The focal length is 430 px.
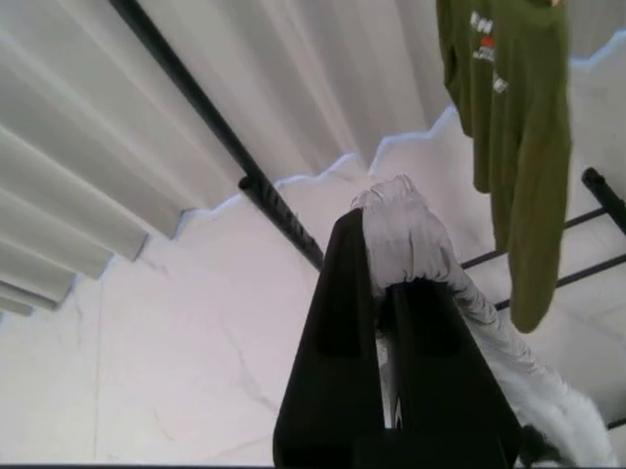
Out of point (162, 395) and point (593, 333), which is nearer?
point (593, 333)

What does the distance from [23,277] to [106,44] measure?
101.6cm

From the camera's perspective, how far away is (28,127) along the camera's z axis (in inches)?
46.38

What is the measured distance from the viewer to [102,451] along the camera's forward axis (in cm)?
135.0

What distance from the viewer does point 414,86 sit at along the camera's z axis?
1287 millimetres

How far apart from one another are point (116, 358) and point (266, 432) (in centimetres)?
65.6

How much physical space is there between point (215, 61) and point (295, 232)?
66.2 centimetres

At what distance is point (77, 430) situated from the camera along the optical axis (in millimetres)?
1422

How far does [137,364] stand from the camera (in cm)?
146.8

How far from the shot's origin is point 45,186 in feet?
4.417

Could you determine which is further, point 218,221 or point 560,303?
point 218,221

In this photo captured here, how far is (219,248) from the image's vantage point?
61.99 inches

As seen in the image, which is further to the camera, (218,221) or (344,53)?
(218,221)

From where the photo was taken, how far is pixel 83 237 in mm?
1565

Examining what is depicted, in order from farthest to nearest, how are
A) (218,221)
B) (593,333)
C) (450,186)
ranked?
(218,221) > (450,186) > (593,333)

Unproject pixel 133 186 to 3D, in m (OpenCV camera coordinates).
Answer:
(-0.597, -0.162, 1.464)

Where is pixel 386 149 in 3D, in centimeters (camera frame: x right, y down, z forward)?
(26.5, -30.1, 150.2)

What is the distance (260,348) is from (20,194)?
0.858 m

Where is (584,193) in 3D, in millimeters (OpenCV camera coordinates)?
(771, -118, 1167)

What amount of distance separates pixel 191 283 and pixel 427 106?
1.015 meters

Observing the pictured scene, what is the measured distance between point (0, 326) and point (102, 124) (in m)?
1.115

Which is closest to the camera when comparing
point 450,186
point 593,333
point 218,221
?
point 593,333

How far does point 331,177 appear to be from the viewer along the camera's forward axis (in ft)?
5.048
